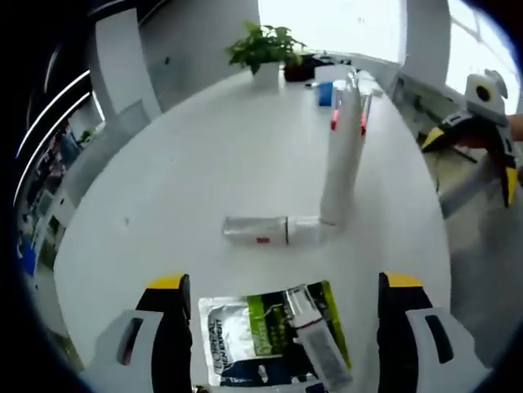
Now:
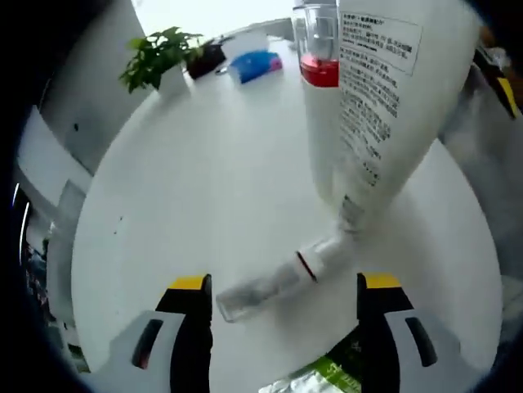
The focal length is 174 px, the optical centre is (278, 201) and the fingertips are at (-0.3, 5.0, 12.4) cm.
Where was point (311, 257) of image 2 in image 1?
[292, 225]
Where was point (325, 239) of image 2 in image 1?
[307, 220]
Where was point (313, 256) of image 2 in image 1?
[294, 225]
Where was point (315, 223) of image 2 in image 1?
[308, 205]
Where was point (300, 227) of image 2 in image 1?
[297, 206]
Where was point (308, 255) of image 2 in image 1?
[291, 223]
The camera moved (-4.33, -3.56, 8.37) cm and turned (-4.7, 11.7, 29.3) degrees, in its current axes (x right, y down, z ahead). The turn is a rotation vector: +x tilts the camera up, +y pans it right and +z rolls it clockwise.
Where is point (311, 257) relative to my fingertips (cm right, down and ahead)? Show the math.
Match in image 1: (292, 225)
Lens distortion: small
Corrected for the turn = (292, 225) rotated by (4.7, -11.7, -29.3) degrees = (264, 210)
Disparity in x = 264 − 311 = -47 px
Pixels from centre = 264 − 278 = -14 px
Depth = (focal length × move right − pixels from centre × move ahead) ÷ disparity = (174 × (-4.33) − (-14) × 8.37) ÷ (-47) = (-753.42 − (-117.18)) ÷ (-47) = -636.24 ÷ (-47) = 13.5 cm
Right of the camera ≈ 2.7 cm
Down from the camera ≈ 4.6 cm
Offset = (right, down, depth) − fingertips = (2.7, 4.6, 13.5) − (-0.3, 5.0, 12.4) = (3.0, -0.4, 1.1) cm
Would the fingertips close on that exact spot? maybe
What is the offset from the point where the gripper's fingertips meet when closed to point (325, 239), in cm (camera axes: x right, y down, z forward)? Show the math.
Match in image 1: (307, 220)
Lens distortion: small
Corrected for the turn = (307, 220) rotated by (4.7, -11.7, -29.3) degrees = (275, 199)
Disparity in x = 275 − 325 = -50 px
Pixels from centre = 275 − 278 = -3 px
Depth = (focal length × move right − pixels from centre × move ahead) ÷ disparity = (174 × (-4.33) − (-3) × 8.37) ÷ (-50) = (-753.42 − (-25.11)) ÷ (-50) = -728.31 ÷ (-50) = 14.6 cm
Right of the camera ≈ 4.1 cm
Down from the camera ≈ 3.3 cm
Offset = (right, down, depth) − fingertips = (4.1, 3.3, 14.6) − (-0.3, 5.0, 12.4) = (4.4, -1.7, 2.2) cm
Would the fingertips close on that exact spot? no
